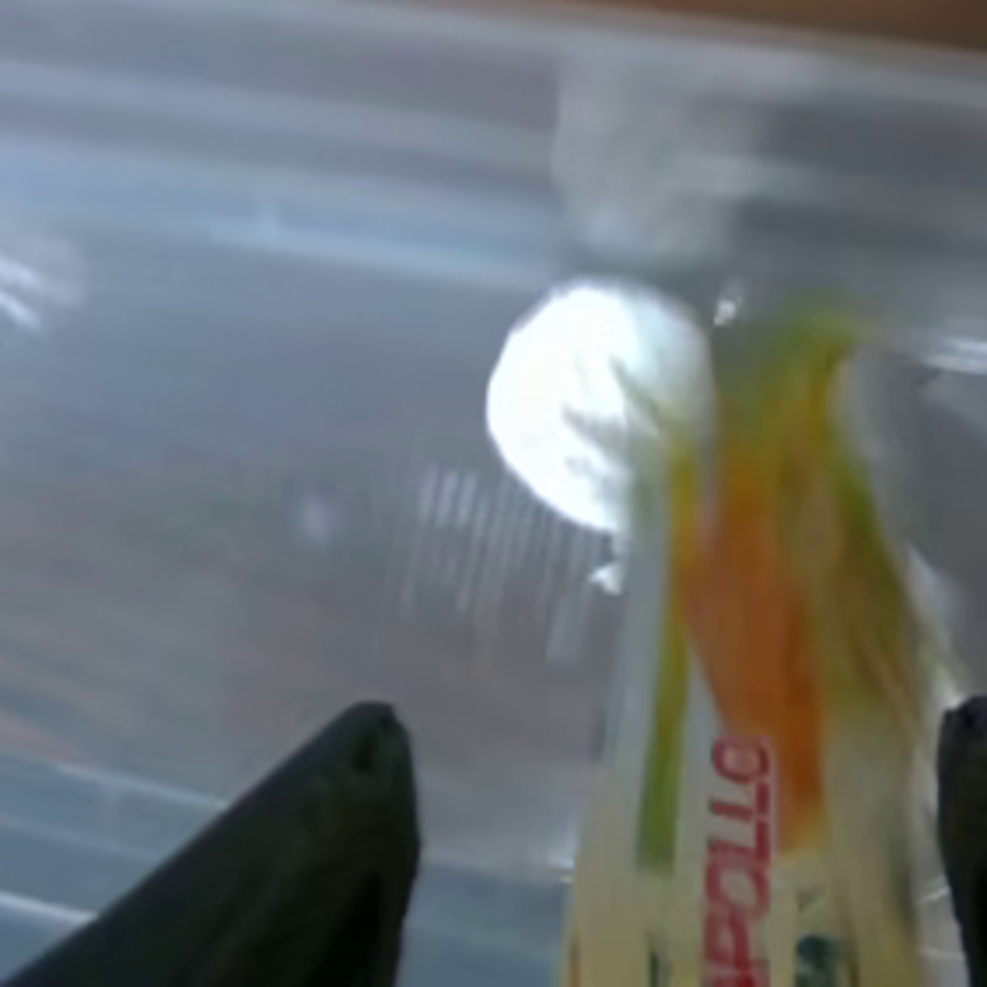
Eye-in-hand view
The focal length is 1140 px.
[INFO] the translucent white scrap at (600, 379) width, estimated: 4.5 cm
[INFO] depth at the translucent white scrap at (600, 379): 21.0 cm
